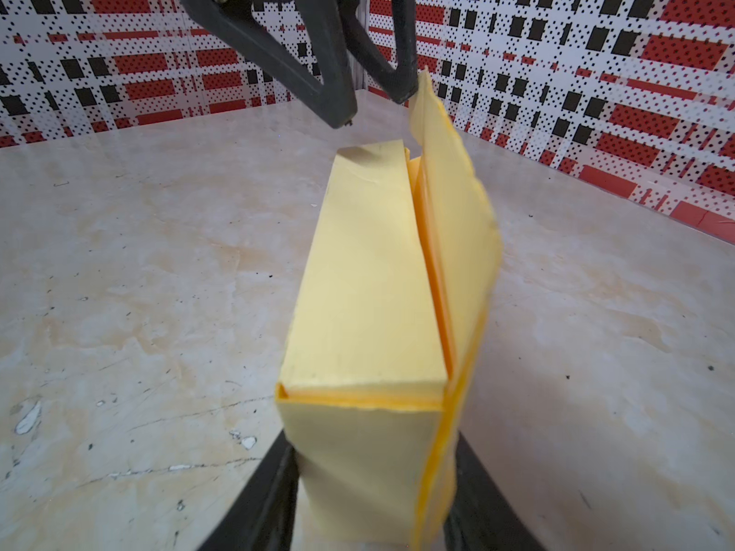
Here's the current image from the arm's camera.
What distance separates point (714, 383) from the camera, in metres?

About 0.205 metres

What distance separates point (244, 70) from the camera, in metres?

About 0.556 metres

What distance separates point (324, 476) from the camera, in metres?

About 0.089 metres

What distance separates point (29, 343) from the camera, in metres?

About 0.195 metres

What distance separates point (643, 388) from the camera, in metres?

About 0.199 metres

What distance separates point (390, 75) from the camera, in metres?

About 0.174 metres

